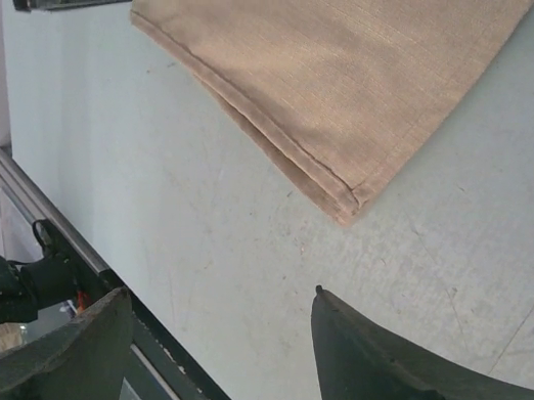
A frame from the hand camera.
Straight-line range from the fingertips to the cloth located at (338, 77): 15.8 centimeters.
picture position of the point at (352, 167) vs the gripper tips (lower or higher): Higher.
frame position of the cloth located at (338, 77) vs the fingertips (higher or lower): Higher.
